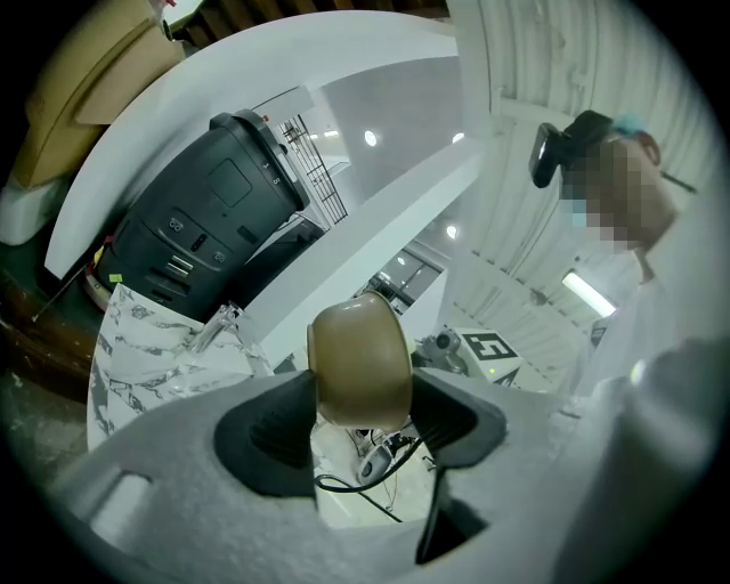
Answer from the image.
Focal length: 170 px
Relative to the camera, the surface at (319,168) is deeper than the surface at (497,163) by 11.9 feet.
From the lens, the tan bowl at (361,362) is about 0.3 feet away.
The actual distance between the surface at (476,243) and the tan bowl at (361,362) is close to 8.3 feet.
